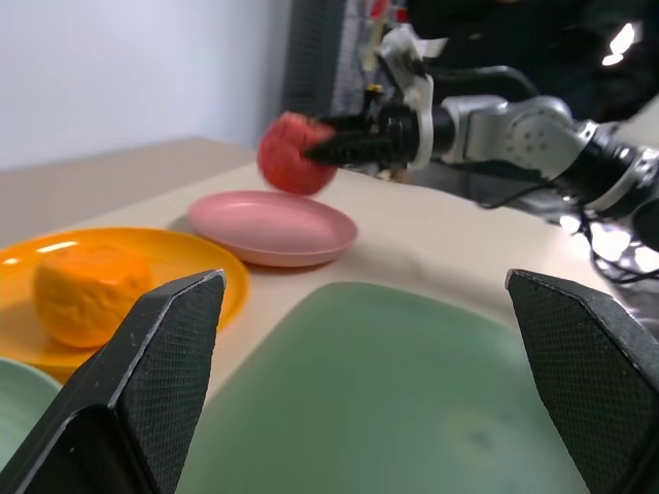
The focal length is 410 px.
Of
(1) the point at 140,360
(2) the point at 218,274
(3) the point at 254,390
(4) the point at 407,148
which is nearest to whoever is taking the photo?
(1) the point at 140,360

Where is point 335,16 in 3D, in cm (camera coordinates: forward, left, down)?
(106.9, -1.5, -61.8)

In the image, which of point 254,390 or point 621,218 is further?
point 621,218

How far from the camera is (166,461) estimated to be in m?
0.066

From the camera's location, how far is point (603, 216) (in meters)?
0.363

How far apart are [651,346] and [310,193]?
33.4 cm

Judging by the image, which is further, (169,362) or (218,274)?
(218,274)

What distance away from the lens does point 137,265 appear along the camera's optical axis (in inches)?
10.33

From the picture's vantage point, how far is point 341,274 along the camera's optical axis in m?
0.415

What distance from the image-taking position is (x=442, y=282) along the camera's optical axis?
0.434m

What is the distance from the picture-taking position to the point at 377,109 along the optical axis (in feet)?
1.194

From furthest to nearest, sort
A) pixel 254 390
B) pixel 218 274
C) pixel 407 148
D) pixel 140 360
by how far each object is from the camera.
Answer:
pixel 407 148 → pixel 254 390 → pixel 218 274 → pixel 140 360

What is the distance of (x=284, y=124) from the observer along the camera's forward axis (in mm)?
355

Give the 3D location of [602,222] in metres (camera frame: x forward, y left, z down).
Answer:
(0.374, -0.255, -0.024)

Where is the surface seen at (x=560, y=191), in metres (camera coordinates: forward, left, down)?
(0.368, -0.211, -0.052)

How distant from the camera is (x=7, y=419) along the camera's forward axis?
0.196 m

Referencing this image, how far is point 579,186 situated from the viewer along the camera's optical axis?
0.351 meters

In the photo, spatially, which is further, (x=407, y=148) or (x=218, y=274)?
(x=407, y=148)

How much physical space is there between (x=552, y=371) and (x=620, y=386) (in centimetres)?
1.9

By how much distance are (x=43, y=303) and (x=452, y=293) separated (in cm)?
34.4

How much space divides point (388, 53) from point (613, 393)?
1.054 feet
